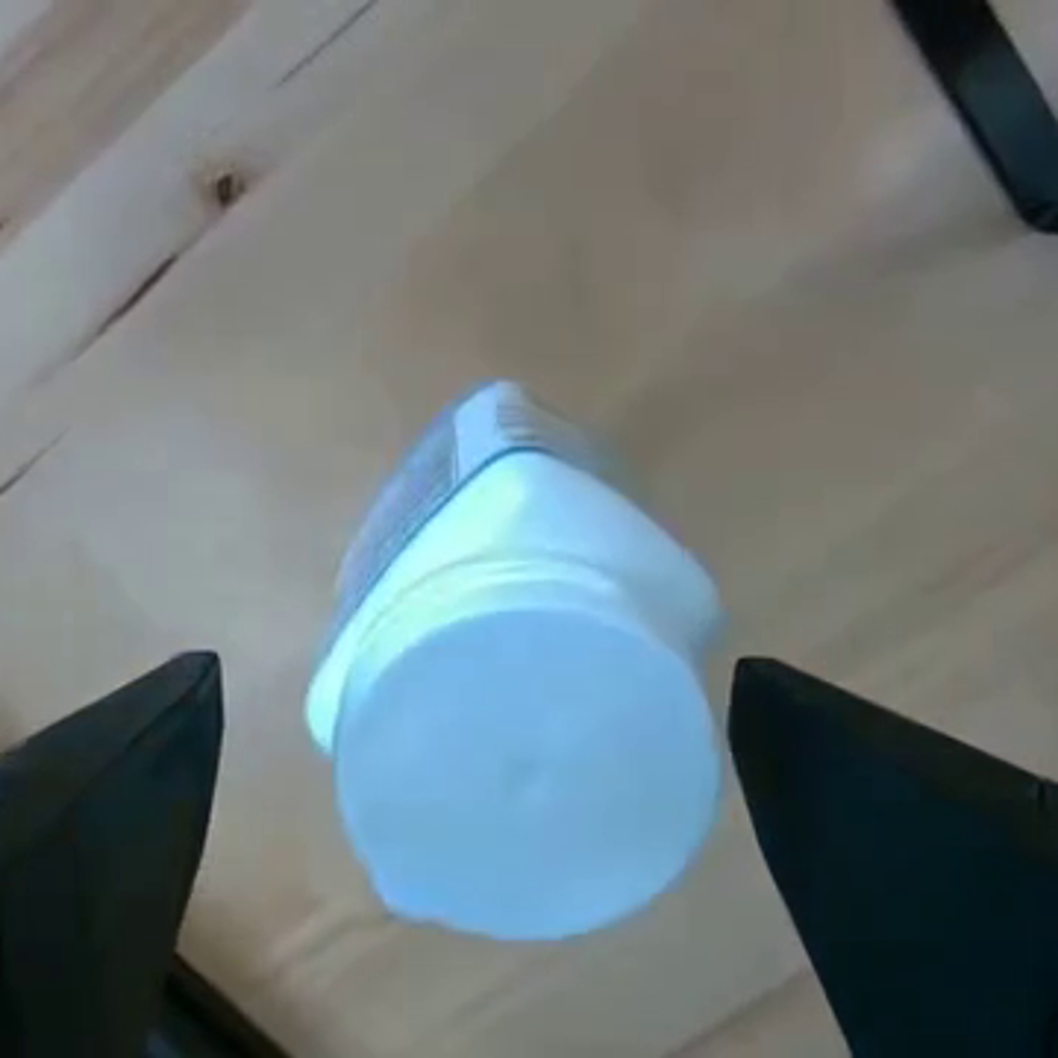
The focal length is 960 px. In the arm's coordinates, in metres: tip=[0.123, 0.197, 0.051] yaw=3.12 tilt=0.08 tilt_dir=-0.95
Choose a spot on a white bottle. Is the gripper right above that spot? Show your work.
White bottle: at (512, 706)
Spot straight below the gripper: (496, 703)
Error right in the image ≈ 0.001 m
Error up in the image ≈ 0.010 m
Image right, in the arm's axes = (cos(yaw), sin(yaw)) = (cos(3.12), sin(3.12)) = (-1.000, 0.022)
Image up, in the arm's axes = (-sin(yaw), cos(yaw)) = (-0.022, -1.000)
Move = error right * image right + error up * image up = 0.001 * (-1.000, 0.022) + 0.010 * (-0.022, -1.000) = (-0.001, -0.010) m
New position = tip + move = (0.123, 0.197) + (-0.001, -0.010) = (0.122, 0.187) m
Distance to move = sqrt((-0.001)^2 + (-0.010)^2) = 0.010 m
Lined up (within 0.02 m)? 0.010 < 0.02, so yes
